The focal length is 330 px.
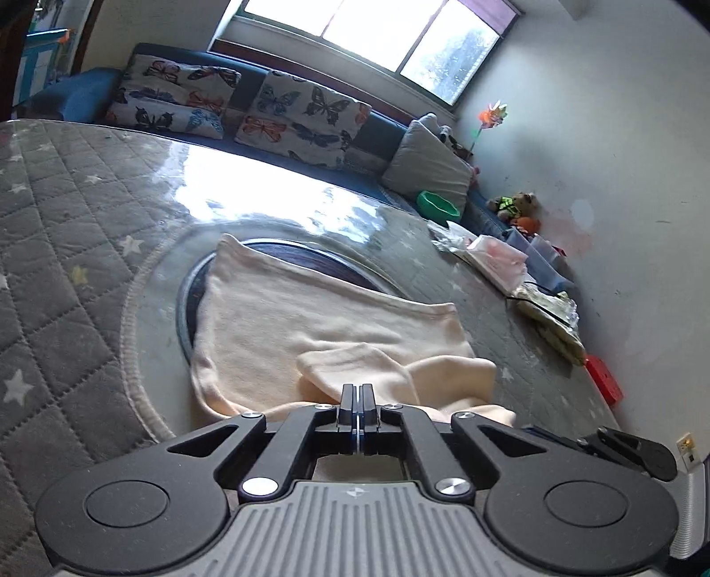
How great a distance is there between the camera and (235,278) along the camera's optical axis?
27.4 cm

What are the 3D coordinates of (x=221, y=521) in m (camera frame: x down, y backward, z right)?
(0.036, -0.045, -0.023)

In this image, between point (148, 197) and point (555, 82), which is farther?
point (555, 82)

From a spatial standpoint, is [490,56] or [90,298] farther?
[490,56]

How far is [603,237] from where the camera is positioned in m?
1.434

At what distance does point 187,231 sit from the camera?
28.8cm

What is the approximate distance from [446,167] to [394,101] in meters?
0.892

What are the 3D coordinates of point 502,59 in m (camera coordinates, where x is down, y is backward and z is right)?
(-2.238, -2.067, 1.292)

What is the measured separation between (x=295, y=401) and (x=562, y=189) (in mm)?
2138

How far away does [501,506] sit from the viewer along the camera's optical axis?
51mm

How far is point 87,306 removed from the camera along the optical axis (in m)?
0.178

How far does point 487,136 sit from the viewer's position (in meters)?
2.226

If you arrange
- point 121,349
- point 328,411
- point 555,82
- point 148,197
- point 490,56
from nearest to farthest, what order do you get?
point 328,411, point 121,349, point 148,197, point 555,82, point 490,56

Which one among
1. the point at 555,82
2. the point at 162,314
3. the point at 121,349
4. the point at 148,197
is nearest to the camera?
the point at 121,349

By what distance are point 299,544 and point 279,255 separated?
0.318m

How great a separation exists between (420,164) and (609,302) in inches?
53.46

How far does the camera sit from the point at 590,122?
1.457m

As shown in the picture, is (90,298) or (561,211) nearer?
(90,298)

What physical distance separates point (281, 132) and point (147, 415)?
1655mm

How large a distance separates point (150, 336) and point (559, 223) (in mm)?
2108

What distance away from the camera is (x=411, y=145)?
1801mm

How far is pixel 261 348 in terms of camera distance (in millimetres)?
238

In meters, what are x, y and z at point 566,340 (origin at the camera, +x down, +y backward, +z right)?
(0.053, -0.527, 0.391)
